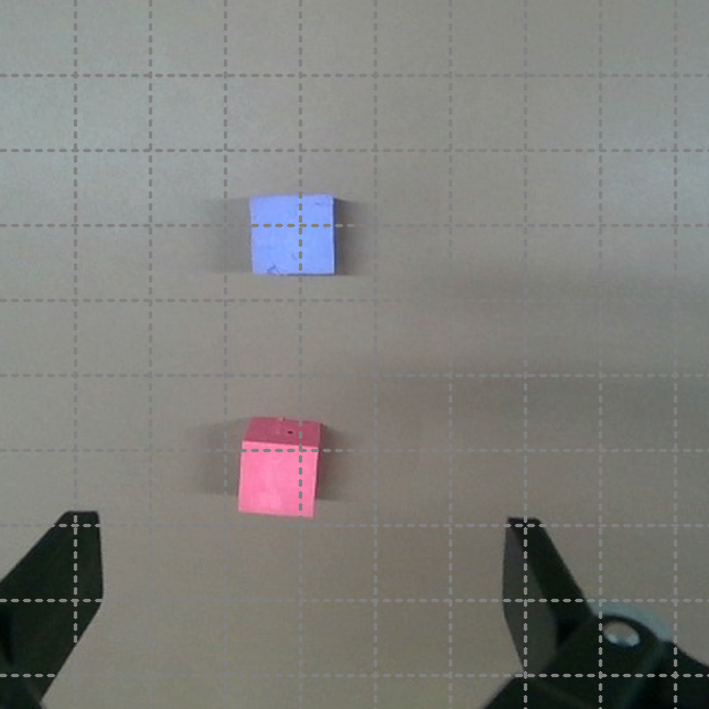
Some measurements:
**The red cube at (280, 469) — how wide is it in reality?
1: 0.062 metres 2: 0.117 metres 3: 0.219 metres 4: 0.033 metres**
1

